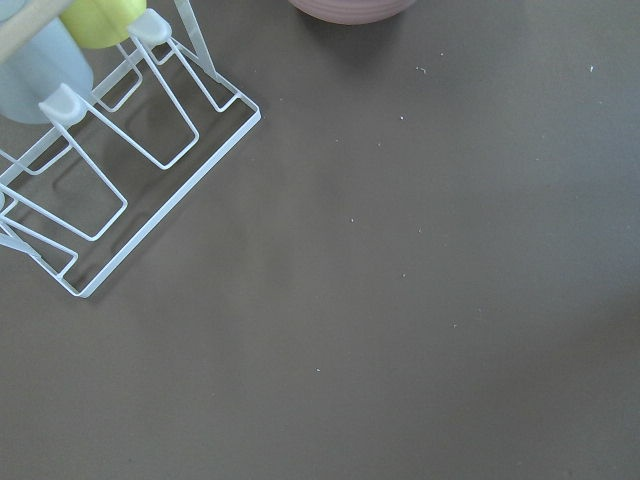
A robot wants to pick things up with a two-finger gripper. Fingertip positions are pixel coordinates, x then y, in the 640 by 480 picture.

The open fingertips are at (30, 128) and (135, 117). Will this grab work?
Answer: Yes

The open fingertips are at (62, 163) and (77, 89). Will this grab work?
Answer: Yes

